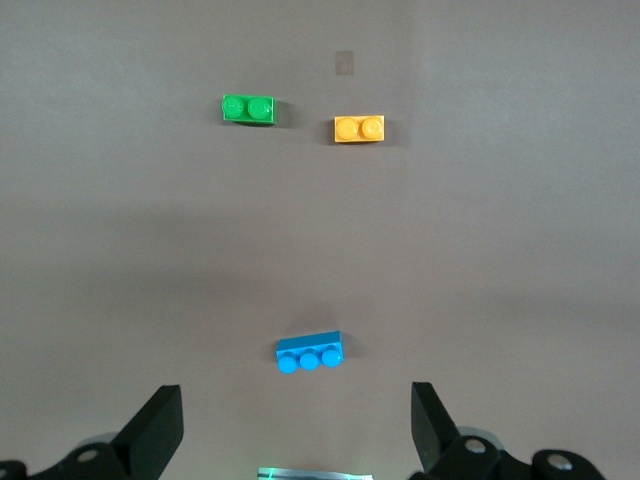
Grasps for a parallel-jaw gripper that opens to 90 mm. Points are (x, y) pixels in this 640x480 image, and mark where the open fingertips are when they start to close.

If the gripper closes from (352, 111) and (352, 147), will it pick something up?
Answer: Yes

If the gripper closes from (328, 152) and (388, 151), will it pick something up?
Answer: No

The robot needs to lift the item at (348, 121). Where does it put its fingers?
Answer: [[358, 109], [358, 149]]

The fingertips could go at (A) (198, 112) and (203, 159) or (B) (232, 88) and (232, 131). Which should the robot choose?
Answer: B

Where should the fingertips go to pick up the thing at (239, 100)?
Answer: [[250, 130], [251, 89]]

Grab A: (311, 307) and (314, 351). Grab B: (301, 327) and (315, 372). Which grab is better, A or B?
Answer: B

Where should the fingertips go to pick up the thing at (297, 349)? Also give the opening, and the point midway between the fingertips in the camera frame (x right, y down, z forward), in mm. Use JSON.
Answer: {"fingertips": [[306, 327], [314, 372]], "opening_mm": 73, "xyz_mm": [-19, 156, 572]}

